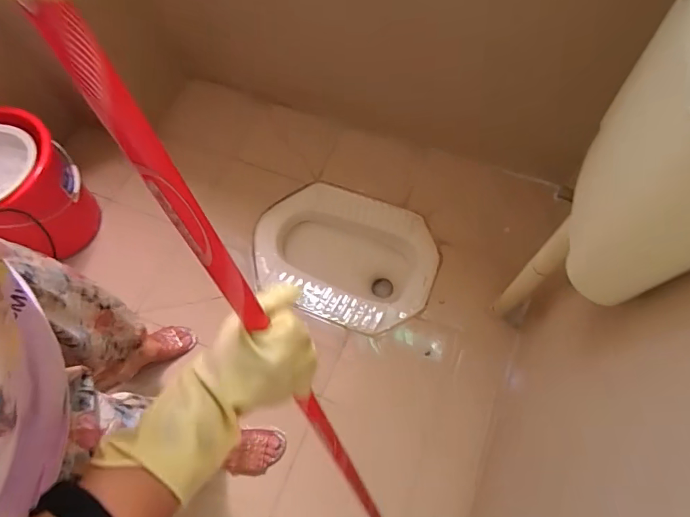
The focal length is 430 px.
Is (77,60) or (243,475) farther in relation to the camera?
(243,475)

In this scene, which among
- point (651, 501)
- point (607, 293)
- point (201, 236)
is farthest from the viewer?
point (651, 501)

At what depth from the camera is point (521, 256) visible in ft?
4.075

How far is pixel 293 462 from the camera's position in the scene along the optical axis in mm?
1069

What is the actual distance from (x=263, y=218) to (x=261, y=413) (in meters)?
0.608

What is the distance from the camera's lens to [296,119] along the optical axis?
1459 mm

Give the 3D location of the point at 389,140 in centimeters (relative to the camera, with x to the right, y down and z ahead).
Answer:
(15.6, -40.8, 148.9)

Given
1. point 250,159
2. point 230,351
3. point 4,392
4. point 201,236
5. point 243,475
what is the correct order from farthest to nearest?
point 250,159 > point 243,475 > point 230,351 > point 201,236 > point 4,392

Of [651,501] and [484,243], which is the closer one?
[651,501]

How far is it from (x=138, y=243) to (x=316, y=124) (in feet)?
2.323

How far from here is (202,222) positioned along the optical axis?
0.296m

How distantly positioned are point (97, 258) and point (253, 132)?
65.2cm

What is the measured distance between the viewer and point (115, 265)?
1375 millimetres

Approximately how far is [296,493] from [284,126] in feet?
3.602

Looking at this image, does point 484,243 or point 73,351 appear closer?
point 73,351

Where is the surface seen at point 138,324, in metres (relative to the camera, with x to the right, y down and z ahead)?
(-0.411, 0.131, 0.853)

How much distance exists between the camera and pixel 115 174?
4.600 feet

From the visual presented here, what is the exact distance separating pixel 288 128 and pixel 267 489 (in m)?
1.082

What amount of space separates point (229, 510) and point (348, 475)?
61.4cm

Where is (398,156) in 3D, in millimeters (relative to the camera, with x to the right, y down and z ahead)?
(176, -336, 1415)

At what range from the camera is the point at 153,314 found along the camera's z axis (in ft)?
4.049

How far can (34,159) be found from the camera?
1.142m

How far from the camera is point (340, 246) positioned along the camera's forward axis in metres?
1.414
